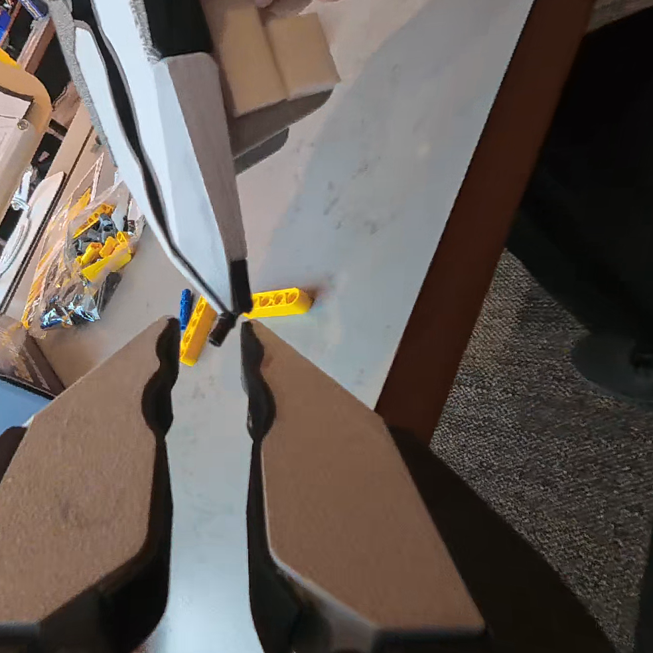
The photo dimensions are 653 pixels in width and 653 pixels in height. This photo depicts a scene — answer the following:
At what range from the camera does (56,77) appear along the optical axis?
1.811 meters

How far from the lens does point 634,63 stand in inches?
10.81

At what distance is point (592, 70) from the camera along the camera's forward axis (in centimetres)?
28.8

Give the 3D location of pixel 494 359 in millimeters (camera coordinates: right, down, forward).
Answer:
(256, 60, 953)

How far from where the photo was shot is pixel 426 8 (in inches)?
9.89

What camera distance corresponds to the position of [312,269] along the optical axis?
222 mm

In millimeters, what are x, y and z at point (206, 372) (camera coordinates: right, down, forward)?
(-57, 22, 239)

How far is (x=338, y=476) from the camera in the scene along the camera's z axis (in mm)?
85

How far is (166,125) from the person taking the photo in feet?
0.421

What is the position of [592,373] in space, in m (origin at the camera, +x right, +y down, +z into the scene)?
(0.334, 0.068, 0.795)

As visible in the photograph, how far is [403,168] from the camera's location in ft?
0.698

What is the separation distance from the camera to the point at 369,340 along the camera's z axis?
7.26 inches
